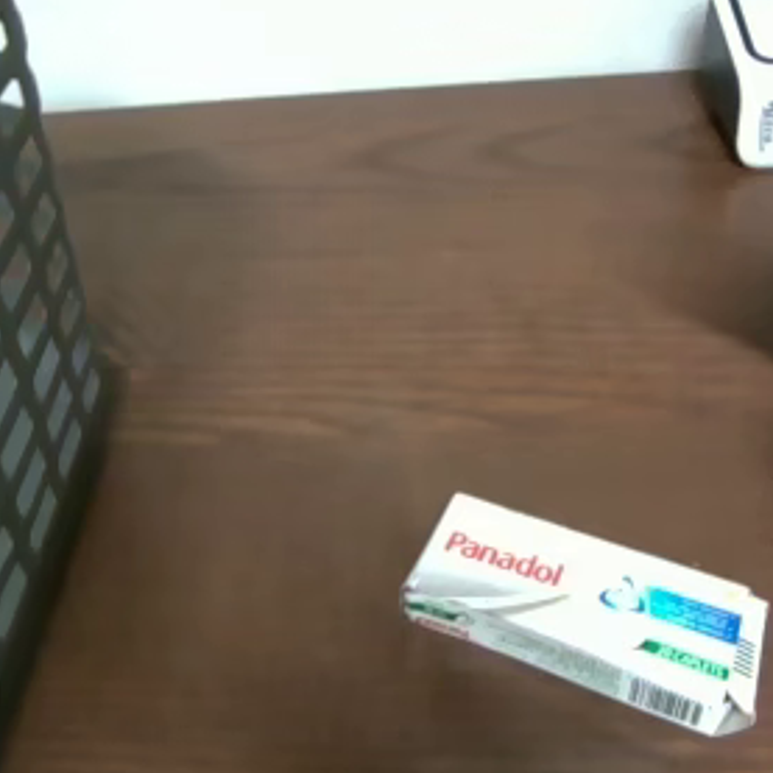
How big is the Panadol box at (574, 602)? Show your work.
Physical span: about 12.6 cm
Endpoints: (428, 546), (756, 673)
Span in the image = sqrt((756 - 428)^2 + (673 - 546)^2) = 352 px
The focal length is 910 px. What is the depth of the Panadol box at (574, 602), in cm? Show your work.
Depth = focal length * physical span / span in the image = 910 * 12.6 / 352 = 32.6 cm
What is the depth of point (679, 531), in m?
0.39
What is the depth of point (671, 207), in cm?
54.7
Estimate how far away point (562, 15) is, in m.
0.64
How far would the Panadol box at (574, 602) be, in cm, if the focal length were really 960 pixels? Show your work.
Depth = focal length * physical span / span in the image = 960 * 12.6 / 352 = 34.4 cm
